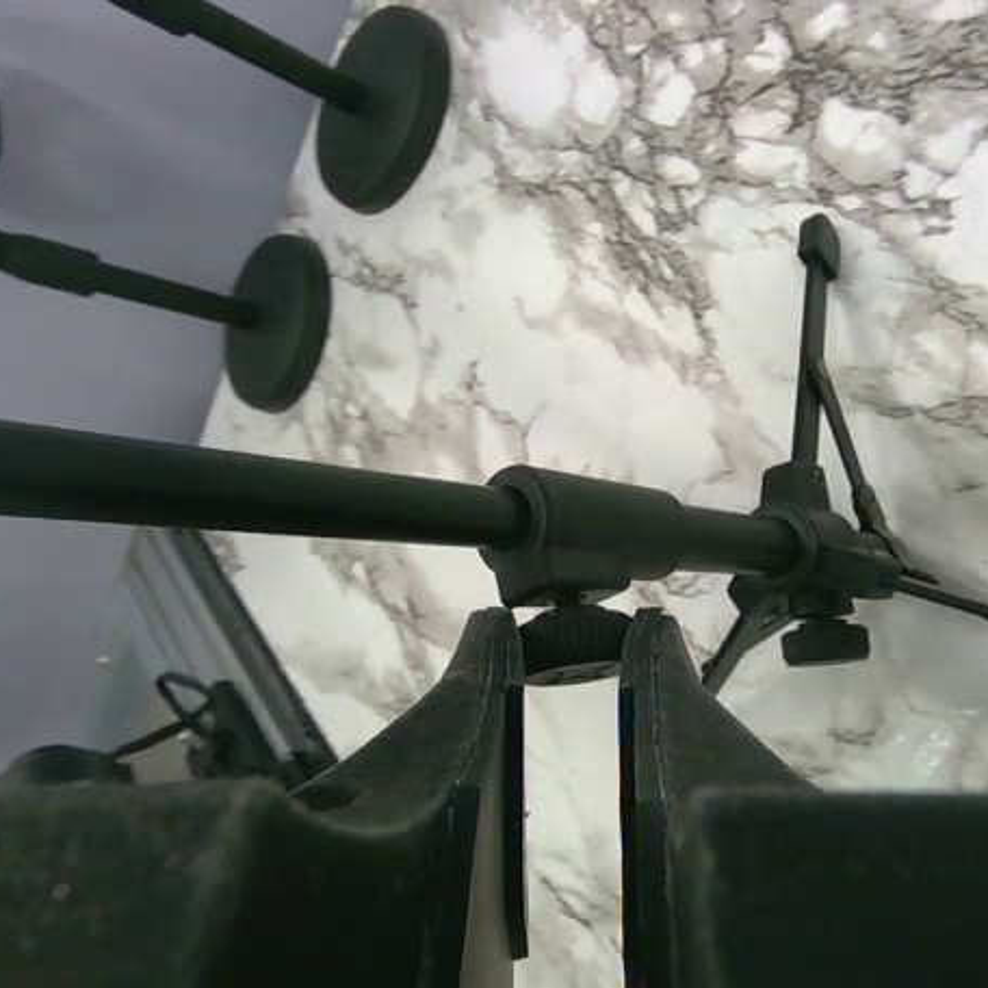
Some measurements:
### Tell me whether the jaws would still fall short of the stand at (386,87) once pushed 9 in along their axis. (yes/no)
Yes.

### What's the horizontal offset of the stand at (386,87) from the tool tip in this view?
About 11 cm to the left.

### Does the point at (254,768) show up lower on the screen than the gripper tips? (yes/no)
Yes.

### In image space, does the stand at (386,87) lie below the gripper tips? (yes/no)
No.

